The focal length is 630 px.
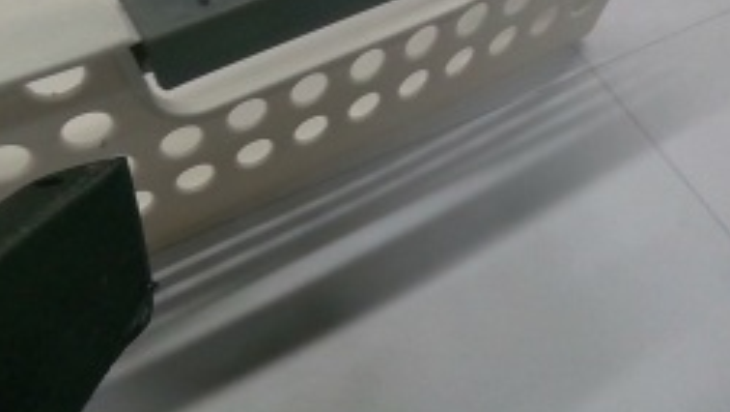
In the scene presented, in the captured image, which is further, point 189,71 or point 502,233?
point 502,233

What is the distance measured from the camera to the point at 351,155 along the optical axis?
0.171 meters

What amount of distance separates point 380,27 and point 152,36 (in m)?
0.060

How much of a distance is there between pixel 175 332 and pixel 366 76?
0.247ft

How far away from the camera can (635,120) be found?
187 mm

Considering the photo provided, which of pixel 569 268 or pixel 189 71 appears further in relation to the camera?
pixel 569 268

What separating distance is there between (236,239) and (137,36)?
3.39 inches

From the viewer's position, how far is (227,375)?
0.147 meters

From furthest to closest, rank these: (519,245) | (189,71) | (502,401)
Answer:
(519,245) → (502,401) → (189,71)

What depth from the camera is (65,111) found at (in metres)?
0.099

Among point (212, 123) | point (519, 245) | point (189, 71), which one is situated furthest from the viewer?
point (519, 245)

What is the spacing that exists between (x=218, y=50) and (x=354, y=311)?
0.082m

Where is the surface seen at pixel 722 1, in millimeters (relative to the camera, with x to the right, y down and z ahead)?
(123, -70, 212)

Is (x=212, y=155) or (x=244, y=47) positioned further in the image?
(x=212, y=155)

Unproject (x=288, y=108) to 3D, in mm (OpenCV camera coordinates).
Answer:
(-16, -20, 135)

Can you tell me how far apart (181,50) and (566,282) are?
4.49 inches

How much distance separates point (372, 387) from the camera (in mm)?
147

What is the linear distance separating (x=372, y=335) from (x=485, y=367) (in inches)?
1.12

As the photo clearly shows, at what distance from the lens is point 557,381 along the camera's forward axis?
148mm

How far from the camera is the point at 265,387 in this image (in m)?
0.146

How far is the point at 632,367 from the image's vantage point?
150 mm

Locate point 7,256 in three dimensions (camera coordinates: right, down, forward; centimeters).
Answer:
(-3.6, 0.5, 6.5)

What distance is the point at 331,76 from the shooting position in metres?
0.135
